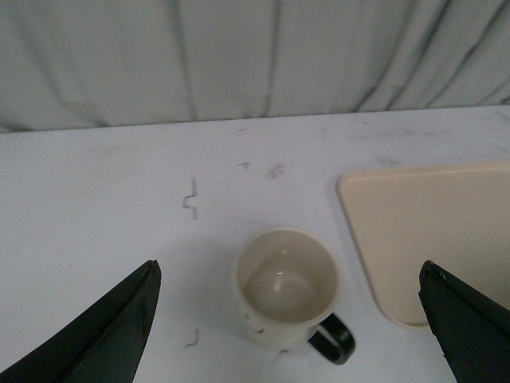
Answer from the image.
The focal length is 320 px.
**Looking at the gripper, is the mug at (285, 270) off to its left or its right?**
Confirmed: right.

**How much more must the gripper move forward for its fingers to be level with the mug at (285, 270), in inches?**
Estimated 7.5 in.

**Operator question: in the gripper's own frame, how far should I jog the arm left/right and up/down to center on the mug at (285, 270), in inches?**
Move 1.0 in right and 7.2 in down.

